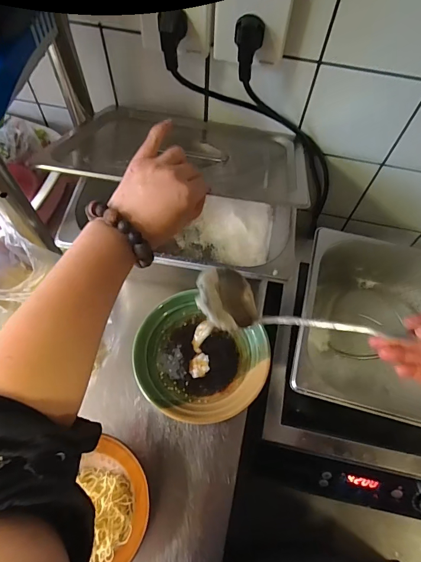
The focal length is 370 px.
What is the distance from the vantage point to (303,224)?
724 millimetres

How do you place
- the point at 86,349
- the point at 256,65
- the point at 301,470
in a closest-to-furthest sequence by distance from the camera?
the point at 86,349 → the point at 256,65 → the point at 301,470

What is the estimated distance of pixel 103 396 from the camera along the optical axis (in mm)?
548

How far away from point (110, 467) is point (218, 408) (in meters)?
0.161

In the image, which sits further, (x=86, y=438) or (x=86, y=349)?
(x=86, y=349)

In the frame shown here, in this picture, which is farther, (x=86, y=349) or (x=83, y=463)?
(x=83, y=463)

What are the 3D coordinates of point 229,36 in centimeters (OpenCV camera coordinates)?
(2.3, -30.2, 46.1)

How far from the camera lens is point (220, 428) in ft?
1.745

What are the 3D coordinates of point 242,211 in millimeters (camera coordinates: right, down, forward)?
(56, -121, 652)

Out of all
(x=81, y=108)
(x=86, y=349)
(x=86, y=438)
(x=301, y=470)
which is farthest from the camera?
(x=301, y=470)

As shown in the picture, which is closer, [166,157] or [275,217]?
[166,157]

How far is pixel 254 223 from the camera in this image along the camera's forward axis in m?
0.648

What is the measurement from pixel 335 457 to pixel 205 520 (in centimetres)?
22.8

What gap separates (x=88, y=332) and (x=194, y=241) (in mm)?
404

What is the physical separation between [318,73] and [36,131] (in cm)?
47.0

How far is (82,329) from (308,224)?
54.8 centimetres

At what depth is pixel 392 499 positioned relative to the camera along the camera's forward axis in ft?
1.987

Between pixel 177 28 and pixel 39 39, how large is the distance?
0.158 meters

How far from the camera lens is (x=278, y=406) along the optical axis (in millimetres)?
599

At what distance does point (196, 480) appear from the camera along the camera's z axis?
0.500 metres

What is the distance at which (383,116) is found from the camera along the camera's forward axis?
55.1cm

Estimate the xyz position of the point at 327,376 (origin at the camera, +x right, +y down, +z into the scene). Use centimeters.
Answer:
(18.6, 15.2, 59.5)

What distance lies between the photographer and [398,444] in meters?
0.534
